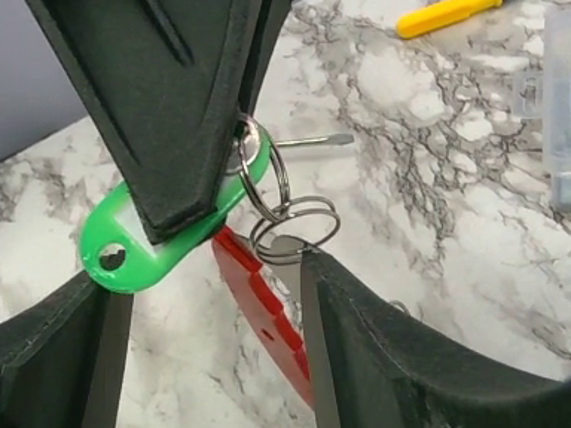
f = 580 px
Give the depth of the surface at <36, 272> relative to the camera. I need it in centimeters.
I'd say 43.7 cm.

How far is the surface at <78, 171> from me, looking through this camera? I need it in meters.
Somewhere near 0.520 m.

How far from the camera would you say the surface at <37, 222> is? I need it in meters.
About 0.486 m.

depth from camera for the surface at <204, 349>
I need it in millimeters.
Its depth is about 335 mm.

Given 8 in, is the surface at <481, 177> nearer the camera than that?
nope

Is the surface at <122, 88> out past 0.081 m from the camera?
yep

